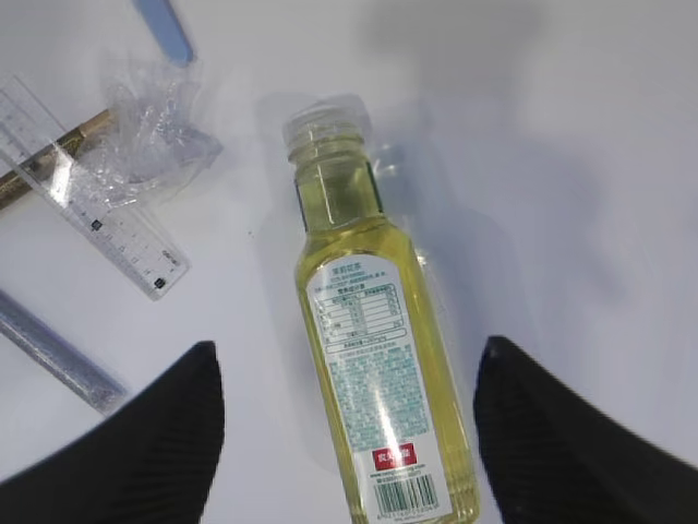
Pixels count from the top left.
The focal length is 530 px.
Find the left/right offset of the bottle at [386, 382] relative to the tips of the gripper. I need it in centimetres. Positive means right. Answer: +1.9
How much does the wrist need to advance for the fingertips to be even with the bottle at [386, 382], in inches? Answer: 3.4
